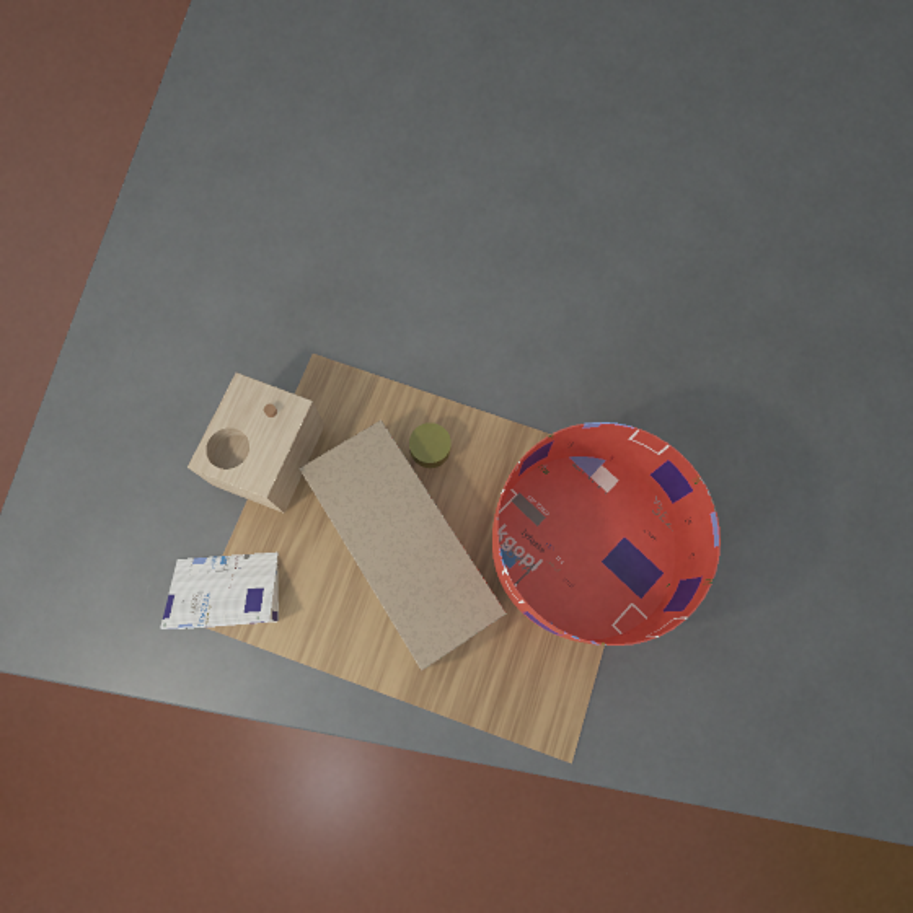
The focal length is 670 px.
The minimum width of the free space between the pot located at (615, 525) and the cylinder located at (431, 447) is 6.6 centimetres.
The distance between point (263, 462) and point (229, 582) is 12.0 centimetres.
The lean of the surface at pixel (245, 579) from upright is 62 deg.
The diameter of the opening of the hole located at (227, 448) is 3.8 centimetres.
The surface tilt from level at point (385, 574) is 0 deg.
